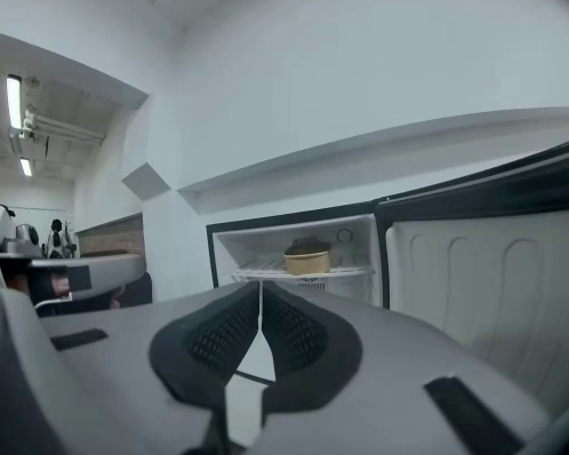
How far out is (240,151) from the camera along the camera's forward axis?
2.250 feet

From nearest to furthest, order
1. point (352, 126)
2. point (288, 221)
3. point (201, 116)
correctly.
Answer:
point (288, 221) → point (352, 126) → point (201, 116)

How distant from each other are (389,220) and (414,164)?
58.5cm

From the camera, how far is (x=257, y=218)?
0.379 meters

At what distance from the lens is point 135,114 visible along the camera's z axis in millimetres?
748

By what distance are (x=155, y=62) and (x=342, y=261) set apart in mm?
1625

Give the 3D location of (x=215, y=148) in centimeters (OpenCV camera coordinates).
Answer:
(-33.1, -38.0, 73.1)

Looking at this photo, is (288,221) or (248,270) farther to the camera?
(248,270)

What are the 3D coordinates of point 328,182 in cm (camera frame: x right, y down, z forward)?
(19.4, -19.2, 72.6)

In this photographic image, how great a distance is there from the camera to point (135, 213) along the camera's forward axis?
1083 mm

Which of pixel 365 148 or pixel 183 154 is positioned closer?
pixel 365 148

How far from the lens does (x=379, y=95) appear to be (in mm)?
481

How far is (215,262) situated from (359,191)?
0.606 m

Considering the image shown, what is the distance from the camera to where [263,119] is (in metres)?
0.638

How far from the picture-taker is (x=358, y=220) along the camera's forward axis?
31.6 cm

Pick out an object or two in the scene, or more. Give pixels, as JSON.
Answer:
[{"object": "wire shelf", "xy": [298, 274]}]

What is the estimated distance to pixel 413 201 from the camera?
180 millimetres

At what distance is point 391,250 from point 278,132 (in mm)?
597
